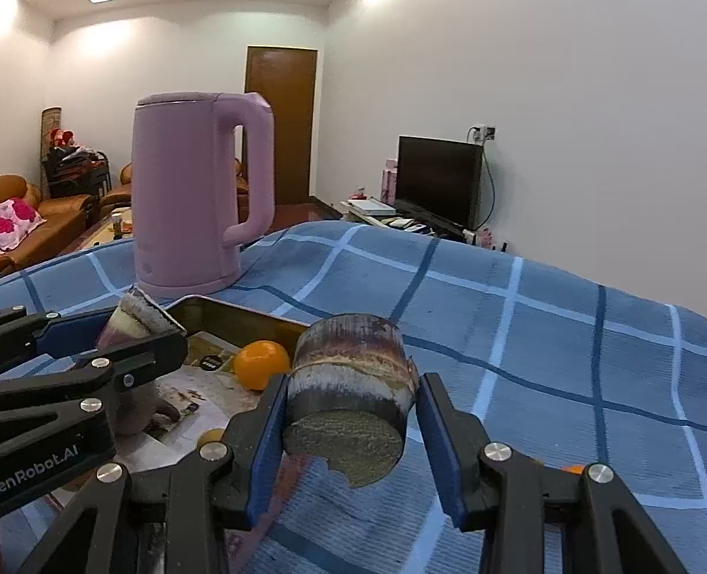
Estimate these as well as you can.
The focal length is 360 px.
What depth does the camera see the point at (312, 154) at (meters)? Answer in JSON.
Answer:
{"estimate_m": 4.320}
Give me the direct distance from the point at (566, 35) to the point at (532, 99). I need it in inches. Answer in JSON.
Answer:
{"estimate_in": 15.0}
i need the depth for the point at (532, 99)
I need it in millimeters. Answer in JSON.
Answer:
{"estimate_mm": 1369}
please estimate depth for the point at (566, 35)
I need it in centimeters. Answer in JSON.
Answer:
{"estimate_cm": 108.4}
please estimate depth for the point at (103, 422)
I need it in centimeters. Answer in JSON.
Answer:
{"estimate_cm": 8.0}
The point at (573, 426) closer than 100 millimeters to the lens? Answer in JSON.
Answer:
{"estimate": false}
